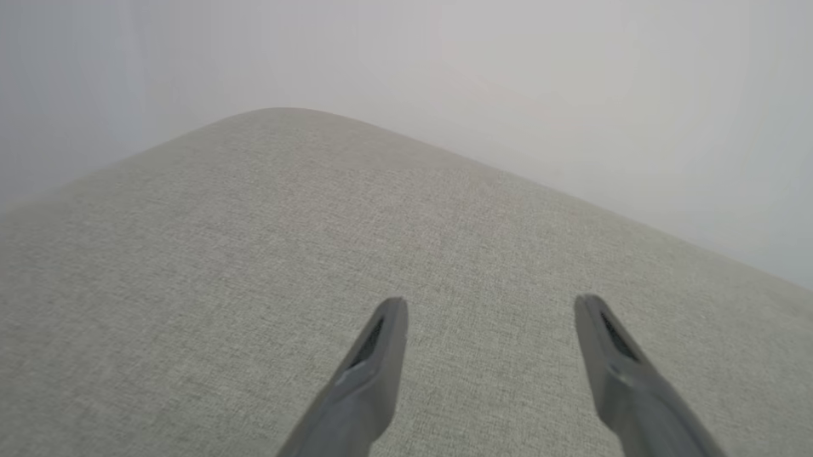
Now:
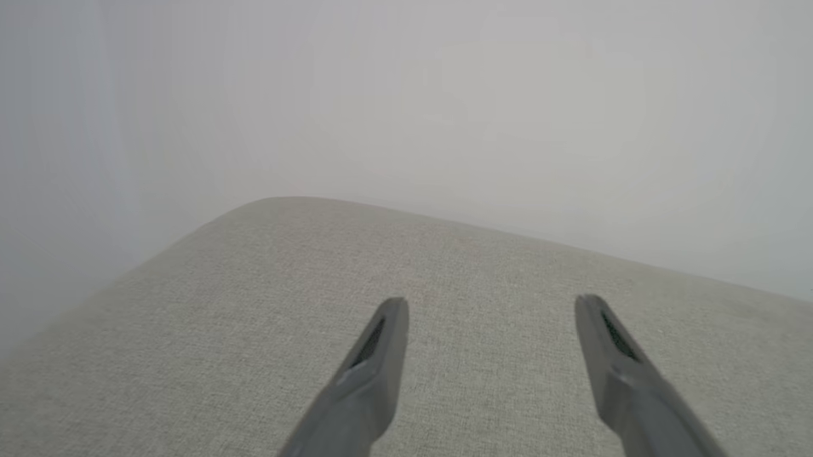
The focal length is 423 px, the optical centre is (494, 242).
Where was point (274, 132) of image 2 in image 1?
[295, 36]
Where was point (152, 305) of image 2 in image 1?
[130, 202]
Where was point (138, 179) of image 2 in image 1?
[146, 72]
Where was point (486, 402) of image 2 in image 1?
[501, 369]
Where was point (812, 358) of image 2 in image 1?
out of view
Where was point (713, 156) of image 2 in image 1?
[777, 132]
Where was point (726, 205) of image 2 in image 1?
[778, 190]
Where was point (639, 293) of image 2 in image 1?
[680, 270]
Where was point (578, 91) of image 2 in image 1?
[641, 34]
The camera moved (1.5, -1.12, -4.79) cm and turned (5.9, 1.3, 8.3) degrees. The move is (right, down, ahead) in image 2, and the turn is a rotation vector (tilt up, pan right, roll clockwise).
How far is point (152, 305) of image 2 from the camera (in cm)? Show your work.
In image 1: (130, 202)
Lens distortion: too large to triangulate
Depth by eye ≈ 30.0 cm
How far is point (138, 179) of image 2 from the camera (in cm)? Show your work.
In image 1: (146, 72)
Lens distortion: too large to triangulate
Depth by eye ≈ 65.6 cm
